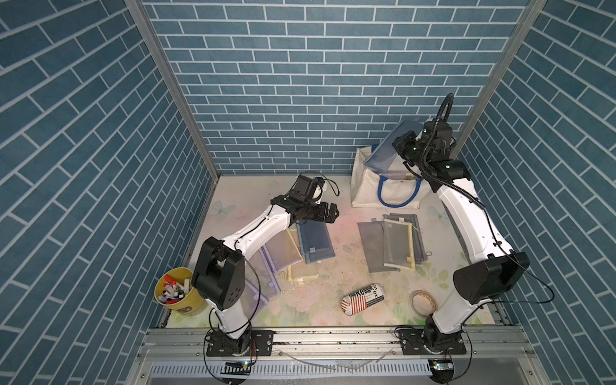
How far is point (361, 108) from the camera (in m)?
0.981
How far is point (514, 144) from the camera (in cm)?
80.3
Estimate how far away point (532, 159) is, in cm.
73.3
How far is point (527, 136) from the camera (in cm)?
75.6
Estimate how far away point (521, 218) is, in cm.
77.5
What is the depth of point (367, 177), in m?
0.963
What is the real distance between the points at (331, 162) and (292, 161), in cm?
19.9
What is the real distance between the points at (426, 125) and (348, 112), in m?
0.474
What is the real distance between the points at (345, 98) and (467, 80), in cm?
46.5
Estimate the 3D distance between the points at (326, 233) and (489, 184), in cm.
67.5
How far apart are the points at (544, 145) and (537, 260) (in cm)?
34.6
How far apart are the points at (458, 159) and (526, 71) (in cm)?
44.2
